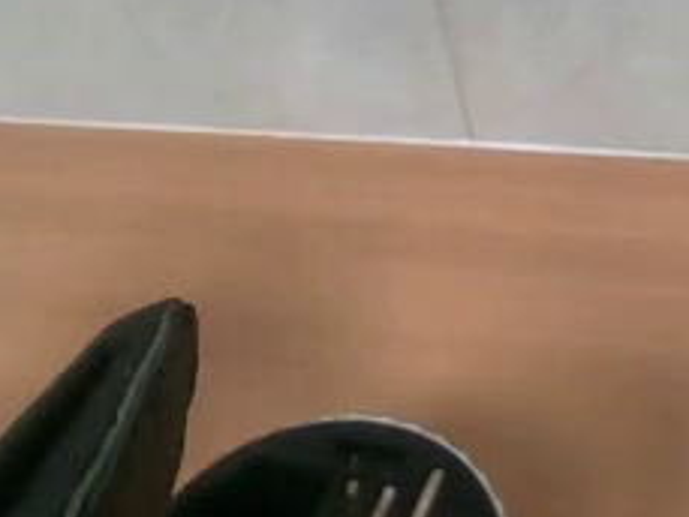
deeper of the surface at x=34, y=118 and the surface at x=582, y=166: surface at x=34, y=118
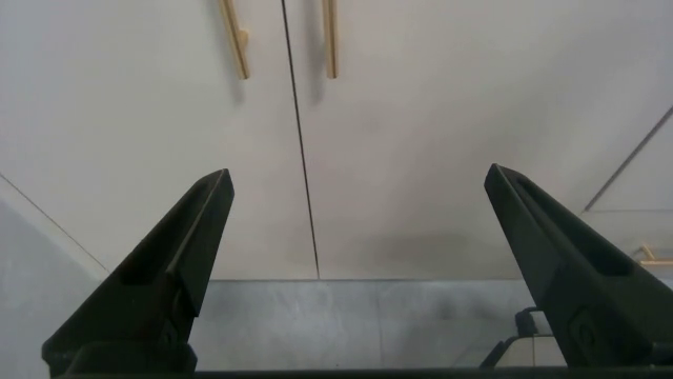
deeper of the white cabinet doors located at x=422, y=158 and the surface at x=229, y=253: surface at x=229, y=253
